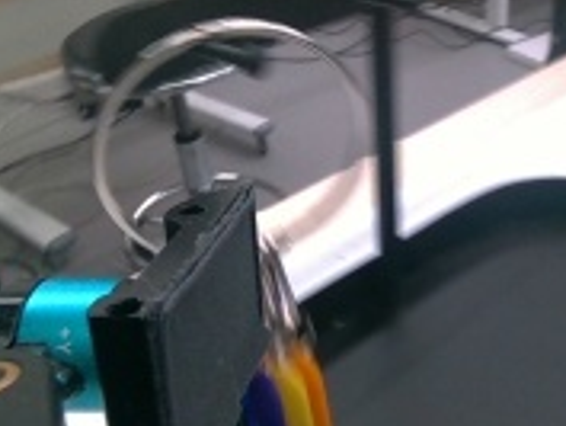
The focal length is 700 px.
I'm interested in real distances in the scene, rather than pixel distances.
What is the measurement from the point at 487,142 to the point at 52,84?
2.056m

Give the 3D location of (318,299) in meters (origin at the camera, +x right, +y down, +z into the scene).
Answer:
(0.019, 0.043, 0.351)

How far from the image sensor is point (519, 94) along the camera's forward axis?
580 mm

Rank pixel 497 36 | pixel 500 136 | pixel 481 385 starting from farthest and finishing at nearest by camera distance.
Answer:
pixel 497 36
pixel 500 136
pixel 481 385

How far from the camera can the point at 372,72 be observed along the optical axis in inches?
11.63

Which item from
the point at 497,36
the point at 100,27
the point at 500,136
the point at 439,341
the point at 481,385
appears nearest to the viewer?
the point at 100,27

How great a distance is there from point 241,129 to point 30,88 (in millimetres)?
872

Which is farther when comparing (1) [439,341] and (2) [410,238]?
(2) [410,238]

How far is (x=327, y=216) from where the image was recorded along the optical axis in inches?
18.94

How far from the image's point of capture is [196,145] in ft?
4.234

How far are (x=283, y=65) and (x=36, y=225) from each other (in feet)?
3.254

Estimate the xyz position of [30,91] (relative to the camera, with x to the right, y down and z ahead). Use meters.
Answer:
(-0.763, -0.375, 2.329)

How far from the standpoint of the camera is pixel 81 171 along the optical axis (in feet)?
6.146

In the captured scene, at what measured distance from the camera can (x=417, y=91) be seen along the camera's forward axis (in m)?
2.013

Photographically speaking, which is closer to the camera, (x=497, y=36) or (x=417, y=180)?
(x=417, y=180)

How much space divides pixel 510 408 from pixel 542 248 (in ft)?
0.408

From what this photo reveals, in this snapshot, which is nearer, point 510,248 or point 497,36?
point 510,248

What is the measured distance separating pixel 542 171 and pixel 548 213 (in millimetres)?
66

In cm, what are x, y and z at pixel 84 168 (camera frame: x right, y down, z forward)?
(-48.9, -11.2, 188.2)

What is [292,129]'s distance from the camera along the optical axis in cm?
189.2

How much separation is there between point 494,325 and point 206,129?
165.2 centimetres

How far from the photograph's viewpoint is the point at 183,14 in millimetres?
217

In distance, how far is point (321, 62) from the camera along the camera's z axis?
2.244 meters
